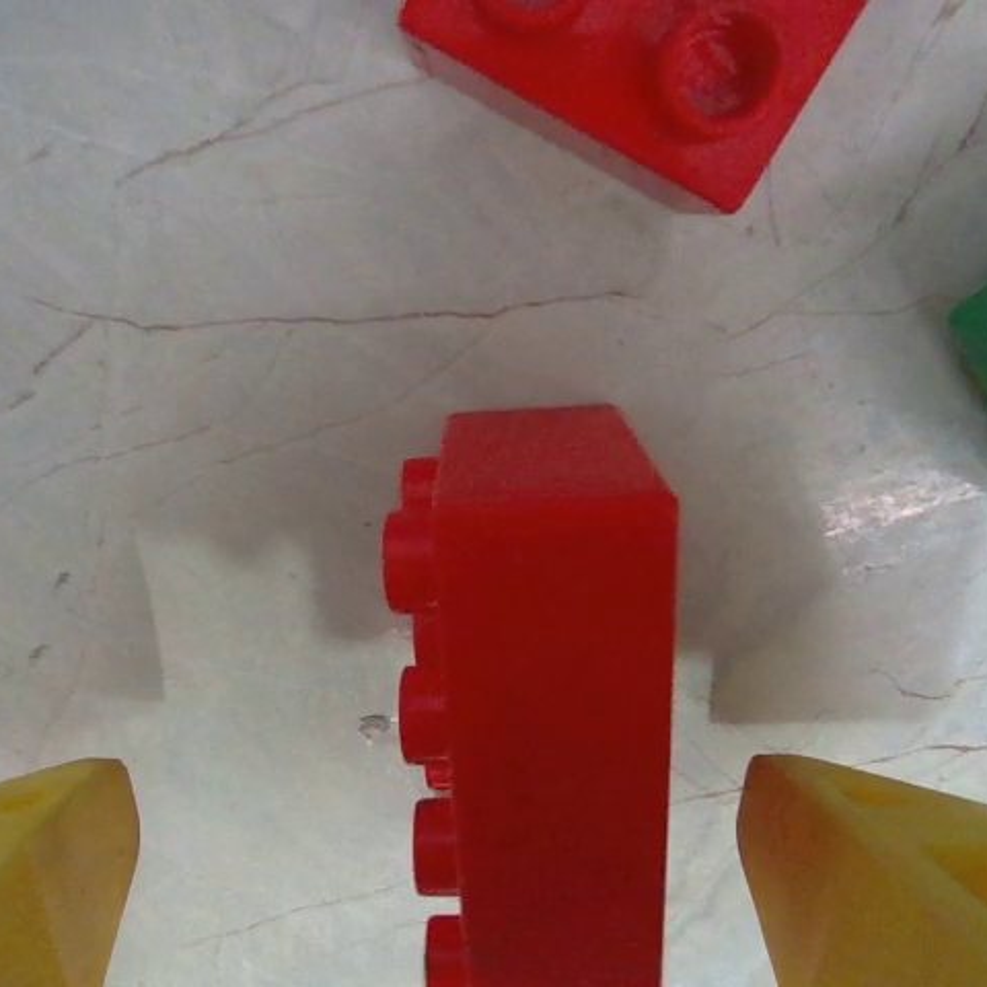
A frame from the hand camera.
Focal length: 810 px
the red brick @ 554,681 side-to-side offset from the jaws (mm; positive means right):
9
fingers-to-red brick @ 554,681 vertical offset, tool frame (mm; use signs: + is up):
31
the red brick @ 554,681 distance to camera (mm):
64
